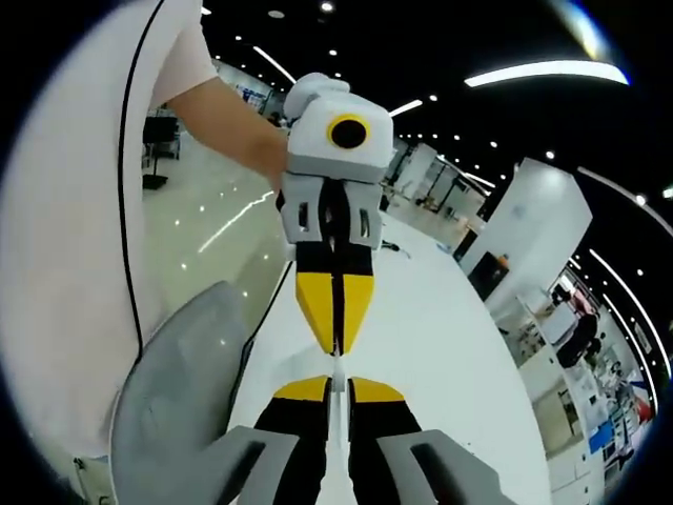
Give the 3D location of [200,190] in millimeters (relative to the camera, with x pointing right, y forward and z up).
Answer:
(-2173, 2874, 1231)

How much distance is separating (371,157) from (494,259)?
2.872 meters

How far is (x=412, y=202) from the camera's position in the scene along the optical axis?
6148mm

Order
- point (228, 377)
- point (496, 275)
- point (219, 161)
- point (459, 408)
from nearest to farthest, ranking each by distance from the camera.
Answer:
point (228, 377) → point (459, 408) → point (496, 275) → point (219, 161)

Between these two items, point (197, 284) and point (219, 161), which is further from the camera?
point (219, 161)

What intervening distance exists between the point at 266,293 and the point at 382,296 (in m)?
1.507

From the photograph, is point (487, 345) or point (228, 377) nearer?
point (228, 377)

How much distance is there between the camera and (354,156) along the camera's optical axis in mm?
145

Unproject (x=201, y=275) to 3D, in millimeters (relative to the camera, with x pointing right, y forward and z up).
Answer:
(-1277, 1804, -60)

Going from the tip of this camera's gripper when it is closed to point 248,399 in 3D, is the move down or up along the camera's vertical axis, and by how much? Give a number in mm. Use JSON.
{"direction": "down", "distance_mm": 185}

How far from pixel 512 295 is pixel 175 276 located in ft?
12.359

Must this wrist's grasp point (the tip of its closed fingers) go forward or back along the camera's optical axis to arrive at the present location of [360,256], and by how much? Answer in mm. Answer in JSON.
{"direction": "forward", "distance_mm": 20}

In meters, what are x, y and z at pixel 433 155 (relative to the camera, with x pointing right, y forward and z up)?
(2.749, 5.335, 3.252)

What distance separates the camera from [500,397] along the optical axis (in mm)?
575

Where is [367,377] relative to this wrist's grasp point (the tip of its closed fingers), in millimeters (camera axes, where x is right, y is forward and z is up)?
(60, 357, -204)

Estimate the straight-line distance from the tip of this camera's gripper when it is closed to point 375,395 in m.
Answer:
0.043

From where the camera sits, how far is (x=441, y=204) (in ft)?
19.040

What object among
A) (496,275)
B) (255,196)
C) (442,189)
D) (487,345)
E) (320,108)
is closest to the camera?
(320,108)

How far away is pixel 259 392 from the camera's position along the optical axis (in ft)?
1.160

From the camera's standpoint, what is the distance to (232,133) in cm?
22.7

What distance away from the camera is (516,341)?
2.141m

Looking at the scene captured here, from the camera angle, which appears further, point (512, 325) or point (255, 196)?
point (255, 196)

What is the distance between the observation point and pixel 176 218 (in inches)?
85.62

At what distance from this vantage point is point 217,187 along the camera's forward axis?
318.9 cm

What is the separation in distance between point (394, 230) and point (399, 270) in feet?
1.789

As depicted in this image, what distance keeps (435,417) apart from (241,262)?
2.208 m

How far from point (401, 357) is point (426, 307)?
0.337 metres
